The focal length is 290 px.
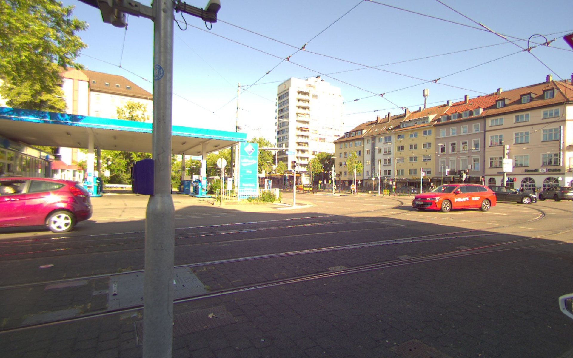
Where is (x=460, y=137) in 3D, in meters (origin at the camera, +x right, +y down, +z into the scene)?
(34.28, -8.26, 58.53)

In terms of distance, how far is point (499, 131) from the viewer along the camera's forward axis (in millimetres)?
52546

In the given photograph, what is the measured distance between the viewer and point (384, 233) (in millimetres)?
7894

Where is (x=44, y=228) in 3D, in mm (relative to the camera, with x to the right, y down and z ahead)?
(-6848, 1285, 8237)

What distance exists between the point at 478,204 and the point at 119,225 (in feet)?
56.2

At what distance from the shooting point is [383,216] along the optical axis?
473 inches

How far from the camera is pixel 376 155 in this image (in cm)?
7741

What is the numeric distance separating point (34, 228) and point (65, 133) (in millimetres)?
19106

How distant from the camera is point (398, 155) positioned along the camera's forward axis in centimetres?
7138

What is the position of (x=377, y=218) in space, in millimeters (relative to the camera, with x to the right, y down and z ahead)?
(3328, 1367, 11079)

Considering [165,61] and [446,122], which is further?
[446,122]

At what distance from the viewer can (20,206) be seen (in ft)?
24.3

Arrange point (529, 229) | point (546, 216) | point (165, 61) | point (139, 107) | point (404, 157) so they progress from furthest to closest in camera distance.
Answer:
point (404, 157), point (139, 107), point (546, 216), point (529, 229), point (165, 61)

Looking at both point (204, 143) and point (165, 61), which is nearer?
point (165, 61)

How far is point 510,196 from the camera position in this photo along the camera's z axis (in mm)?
25585

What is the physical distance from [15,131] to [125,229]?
73.6ft

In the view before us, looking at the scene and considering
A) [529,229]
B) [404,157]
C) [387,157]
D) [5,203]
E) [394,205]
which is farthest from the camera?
[387,157]

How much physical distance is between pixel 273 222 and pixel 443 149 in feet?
203

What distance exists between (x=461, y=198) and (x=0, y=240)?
1804 cm

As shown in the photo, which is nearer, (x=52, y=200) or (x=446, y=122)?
(x=52, y=200)

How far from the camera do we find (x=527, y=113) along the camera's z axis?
1928 inches

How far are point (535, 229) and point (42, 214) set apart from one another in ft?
46.2

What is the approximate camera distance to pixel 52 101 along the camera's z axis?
43768 mm
